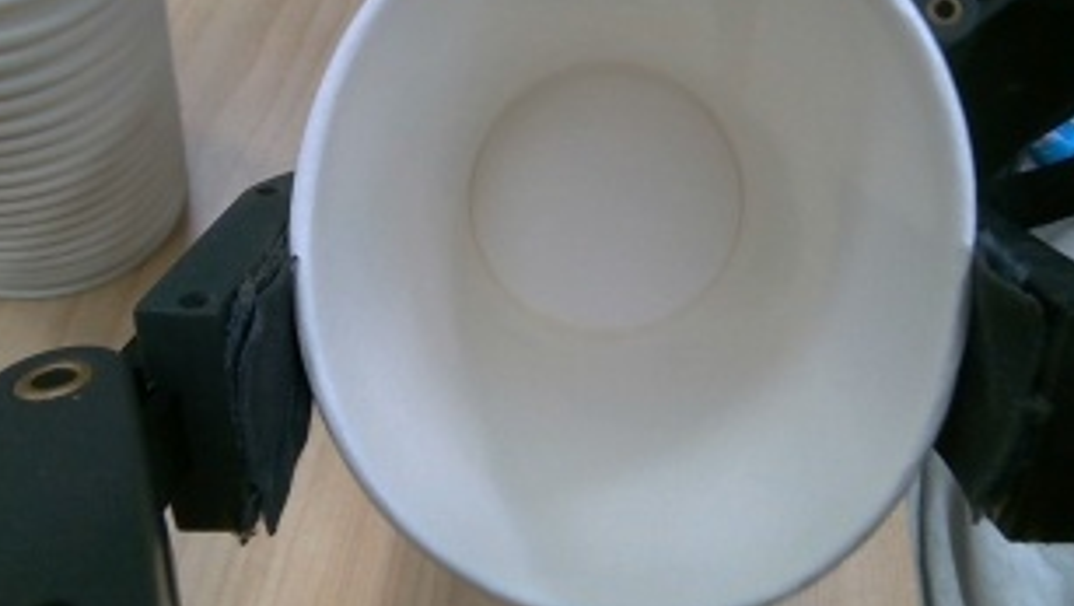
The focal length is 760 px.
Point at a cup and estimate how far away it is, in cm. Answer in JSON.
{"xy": [631, 222], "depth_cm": 14.3}
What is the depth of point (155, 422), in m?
0.068
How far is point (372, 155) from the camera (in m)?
0.092
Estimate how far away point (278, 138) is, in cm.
24.3
